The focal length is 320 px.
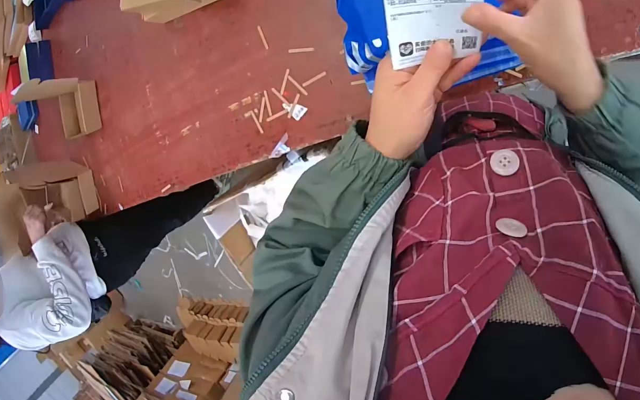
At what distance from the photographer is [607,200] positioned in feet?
0.553

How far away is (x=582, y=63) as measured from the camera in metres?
0.161

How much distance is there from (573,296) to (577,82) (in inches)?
6.03

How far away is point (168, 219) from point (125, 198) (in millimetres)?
527

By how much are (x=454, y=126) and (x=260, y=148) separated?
0.379m

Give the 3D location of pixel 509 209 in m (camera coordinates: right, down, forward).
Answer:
(0.141, 0.011, 0.213)

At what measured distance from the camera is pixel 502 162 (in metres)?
0.225

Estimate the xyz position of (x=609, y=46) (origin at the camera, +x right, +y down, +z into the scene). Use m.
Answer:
(0.475, -0.242, 0.329)

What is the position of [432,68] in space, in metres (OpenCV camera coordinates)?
(0.089, -0.105, 0.232)

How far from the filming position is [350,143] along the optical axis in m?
0.295

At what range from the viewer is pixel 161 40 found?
0.635 m

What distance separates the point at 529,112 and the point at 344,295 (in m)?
0.368

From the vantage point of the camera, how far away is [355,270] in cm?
21.2

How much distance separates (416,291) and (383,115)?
0.148m

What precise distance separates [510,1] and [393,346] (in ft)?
0.953

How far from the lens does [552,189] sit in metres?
0.190

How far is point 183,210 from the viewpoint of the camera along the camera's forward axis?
4.964 ft

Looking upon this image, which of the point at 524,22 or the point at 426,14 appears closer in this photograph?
the point at 524,22

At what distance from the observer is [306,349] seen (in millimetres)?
198
